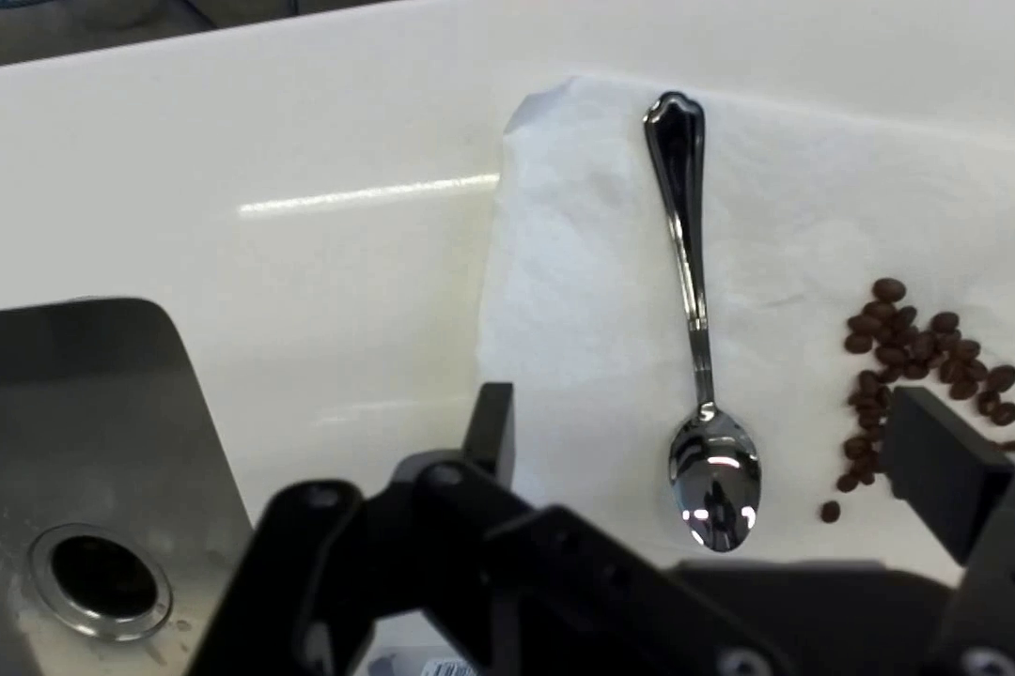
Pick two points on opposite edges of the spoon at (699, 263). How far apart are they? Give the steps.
Real size ≈ 16.3 cm
Endpoints: (687, 97), (720, 551)
Apparent size = √((720 − 687)² + (551 − 97)²) = 455 px
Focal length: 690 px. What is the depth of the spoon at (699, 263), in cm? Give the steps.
Depth = focal length × real size ÷ apparent size = 690 × 16.3 ÷ 455 = 24.7 cm
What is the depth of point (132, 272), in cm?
26.3
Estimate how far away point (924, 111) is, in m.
0.218
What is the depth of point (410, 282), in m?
0.254
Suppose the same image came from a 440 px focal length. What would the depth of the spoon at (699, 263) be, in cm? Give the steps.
Depth = focal length × real size ÷ apparent size = 440 × 16.3 ÷ 455 = 15.8 cm
